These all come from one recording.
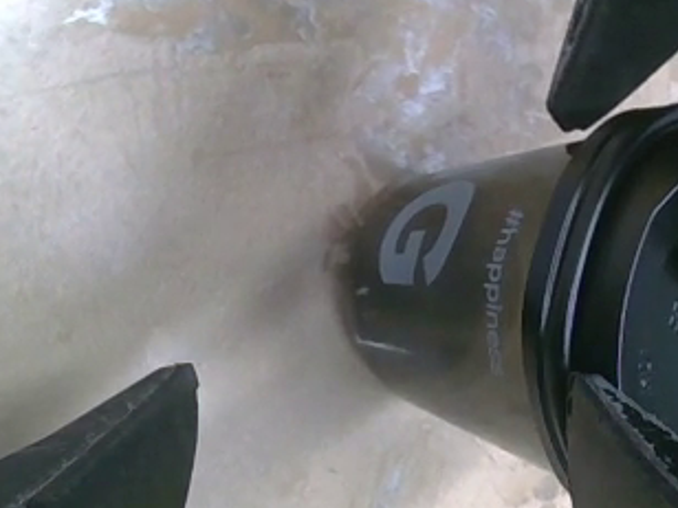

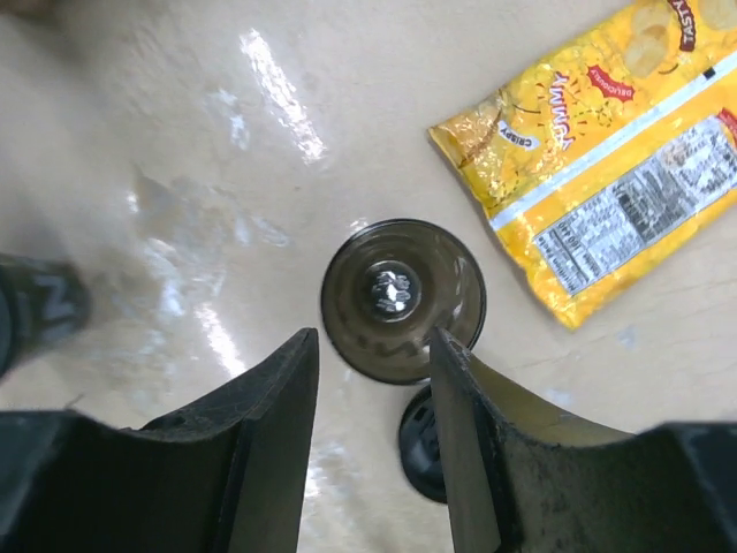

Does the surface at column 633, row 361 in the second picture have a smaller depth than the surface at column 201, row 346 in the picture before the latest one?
no
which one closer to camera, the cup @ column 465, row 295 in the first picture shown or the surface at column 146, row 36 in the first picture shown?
the cup @ column 465, row 295 in the first picture shown
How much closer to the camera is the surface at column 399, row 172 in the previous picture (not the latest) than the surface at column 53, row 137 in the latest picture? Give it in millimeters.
74 mm
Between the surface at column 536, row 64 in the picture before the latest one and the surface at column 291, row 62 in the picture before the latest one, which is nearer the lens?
the surface at column 291, row 62 in the picture before the latest one
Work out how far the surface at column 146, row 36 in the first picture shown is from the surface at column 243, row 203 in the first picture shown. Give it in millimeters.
~45 mm
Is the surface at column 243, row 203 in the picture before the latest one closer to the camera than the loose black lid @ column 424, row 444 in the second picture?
yes
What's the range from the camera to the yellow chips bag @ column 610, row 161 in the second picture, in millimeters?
~309 mm
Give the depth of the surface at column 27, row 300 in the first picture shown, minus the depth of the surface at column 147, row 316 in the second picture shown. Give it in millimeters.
-135 mm
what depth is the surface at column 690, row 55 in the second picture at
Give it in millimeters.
~305 mm
